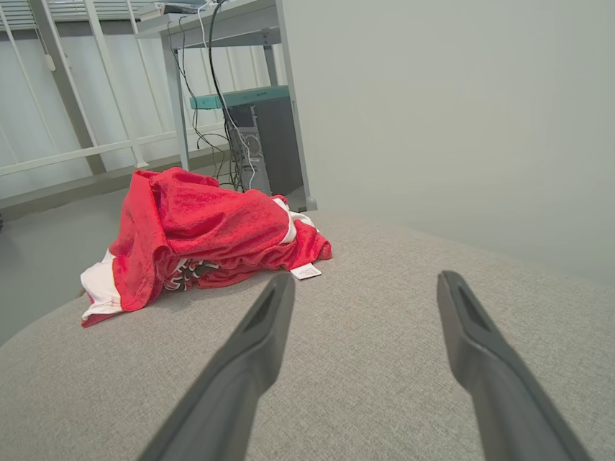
How far into the scene is point x=244, y=64, counting from the camera?
[A] 221cm
[B] 377cm
A
Distance of point x=52, y=283 from the lens?
[A] 143cm
[B] 237cm
[C] 86cm
[D] 393cm
A
Please report the distance between the lens and point x=301, y=329.
[A] 30cm
[B] 66cm
[C] 44cm
A
Please determine whether point x=484, y=329 is closer to the camera than point x=585, y=198.
[A] No
[B] Yes
B
